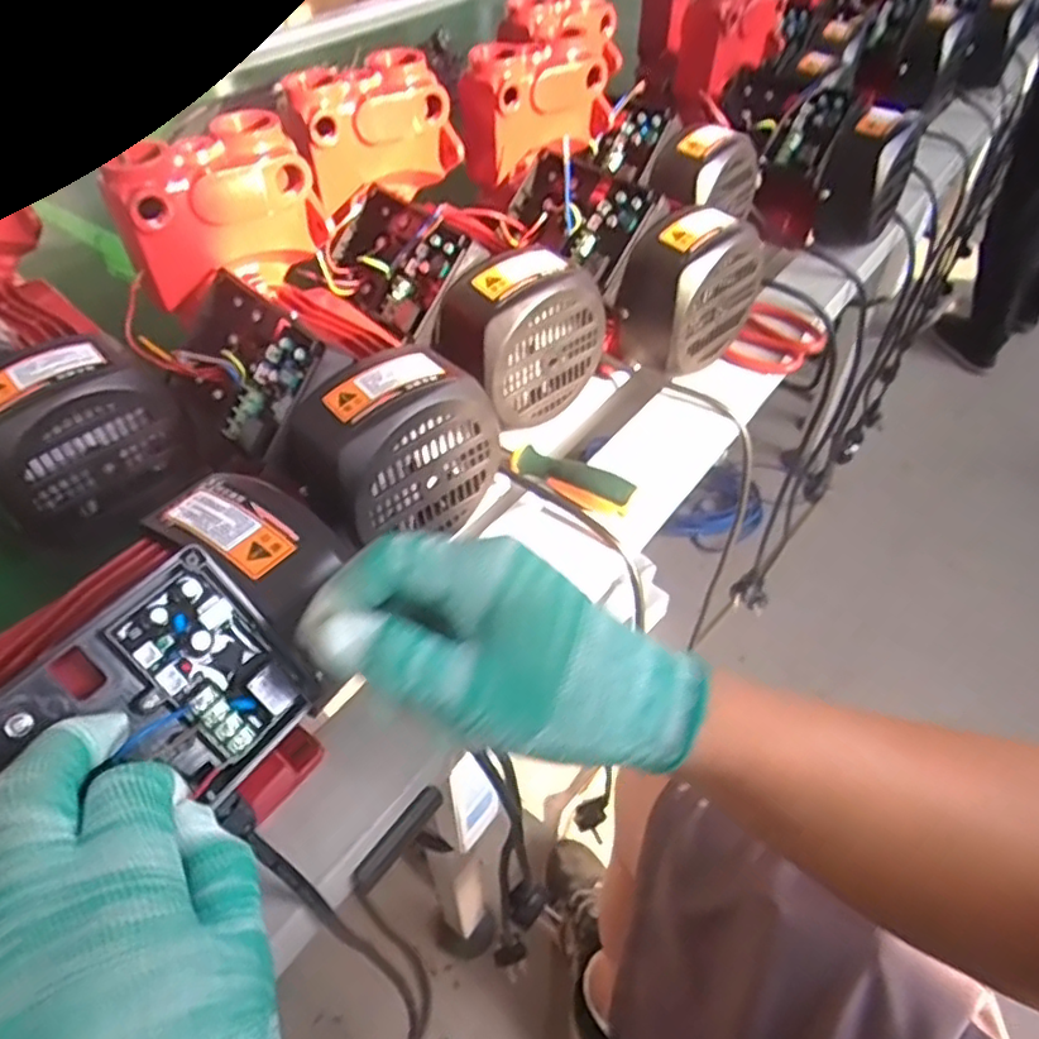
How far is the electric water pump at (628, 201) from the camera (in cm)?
59.4
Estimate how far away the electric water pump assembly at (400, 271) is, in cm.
53.9
